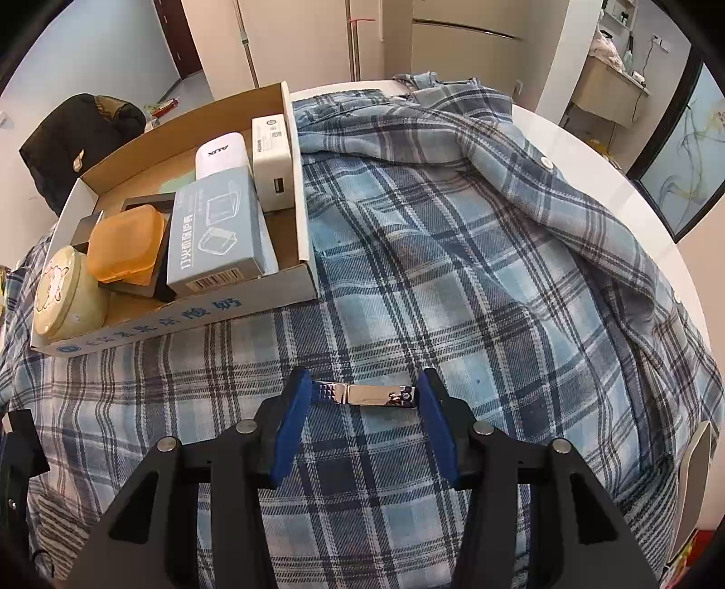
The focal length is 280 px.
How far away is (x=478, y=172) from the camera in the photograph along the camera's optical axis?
170 millimetres

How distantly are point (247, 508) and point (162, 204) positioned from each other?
0.177 metres

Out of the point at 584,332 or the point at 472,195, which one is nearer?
the point at 584,332

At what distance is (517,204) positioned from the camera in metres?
0.152

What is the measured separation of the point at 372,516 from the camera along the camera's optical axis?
0.330ft

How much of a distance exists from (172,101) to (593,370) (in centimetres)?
350.4

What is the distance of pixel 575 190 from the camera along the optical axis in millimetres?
143

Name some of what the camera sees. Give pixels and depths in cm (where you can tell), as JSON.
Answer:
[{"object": "silver nail clipper", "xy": [364, 393], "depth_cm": 12.2}, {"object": "plaid cloth", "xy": [452, 272], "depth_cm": 13.3}, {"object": "round white table", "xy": [653, 220]}, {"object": "cardboard box", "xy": [181, 317], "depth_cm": 11.8}]

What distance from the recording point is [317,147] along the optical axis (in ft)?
0.615

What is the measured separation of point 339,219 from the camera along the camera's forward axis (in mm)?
159

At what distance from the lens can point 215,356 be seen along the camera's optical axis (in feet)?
0.432

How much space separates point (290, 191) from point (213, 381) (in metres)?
0.114

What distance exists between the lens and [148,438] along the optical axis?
11.2 centimetres

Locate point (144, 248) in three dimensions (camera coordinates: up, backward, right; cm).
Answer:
(3.1, -12.3, -12.5)

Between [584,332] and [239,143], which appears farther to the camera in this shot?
[239,143]

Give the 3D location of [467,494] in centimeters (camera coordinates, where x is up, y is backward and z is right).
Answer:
(-8.9, -10.0, 4.9)

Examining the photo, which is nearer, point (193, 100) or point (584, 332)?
point (584, 332)

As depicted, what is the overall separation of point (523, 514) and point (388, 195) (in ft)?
0.678
